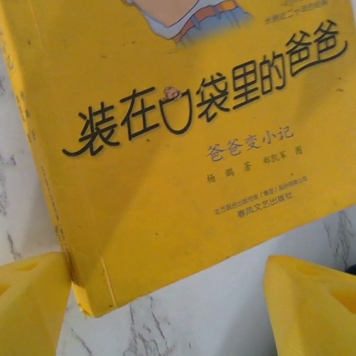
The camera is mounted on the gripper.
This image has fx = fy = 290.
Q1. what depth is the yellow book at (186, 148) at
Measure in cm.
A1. 10.3 cm

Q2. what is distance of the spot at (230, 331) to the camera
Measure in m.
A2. 0.129 m

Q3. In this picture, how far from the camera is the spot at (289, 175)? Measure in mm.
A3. 123 mm

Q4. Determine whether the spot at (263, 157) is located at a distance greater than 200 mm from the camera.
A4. no

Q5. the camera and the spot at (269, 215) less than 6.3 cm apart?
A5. no

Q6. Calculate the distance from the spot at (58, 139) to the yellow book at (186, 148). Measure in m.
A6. 0.043 m

